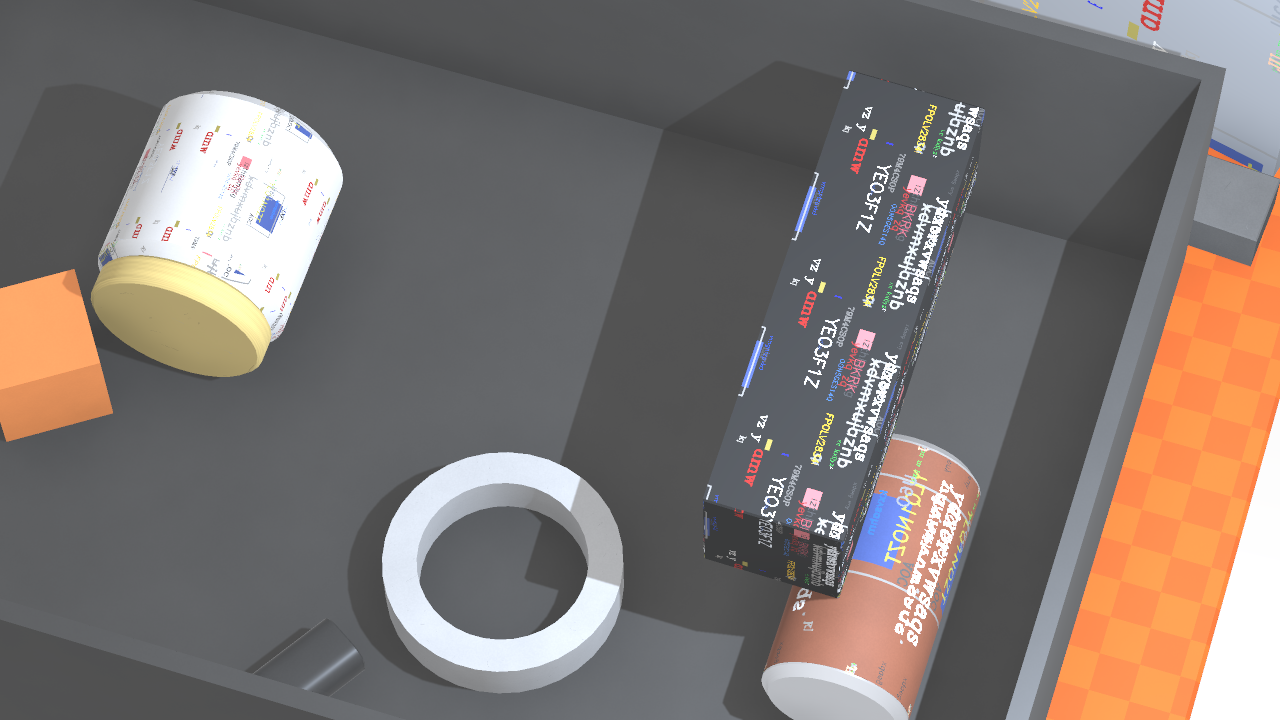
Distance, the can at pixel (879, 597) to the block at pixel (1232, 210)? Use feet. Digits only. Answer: 0.9
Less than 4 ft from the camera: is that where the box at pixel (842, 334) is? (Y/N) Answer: N
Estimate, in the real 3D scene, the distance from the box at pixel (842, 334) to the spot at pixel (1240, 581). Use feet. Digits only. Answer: 3.0
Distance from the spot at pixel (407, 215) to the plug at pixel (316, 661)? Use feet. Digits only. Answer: 0.8
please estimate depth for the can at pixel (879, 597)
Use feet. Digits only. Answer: 6.0
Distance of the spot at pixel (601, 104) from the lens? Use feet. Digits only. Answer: 6.6
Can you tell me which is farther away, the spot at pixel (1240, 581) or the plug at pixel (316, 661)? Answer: spot at pixel (1240, 581)
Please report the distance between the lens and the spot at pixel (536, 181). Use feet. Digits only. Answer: 6.6
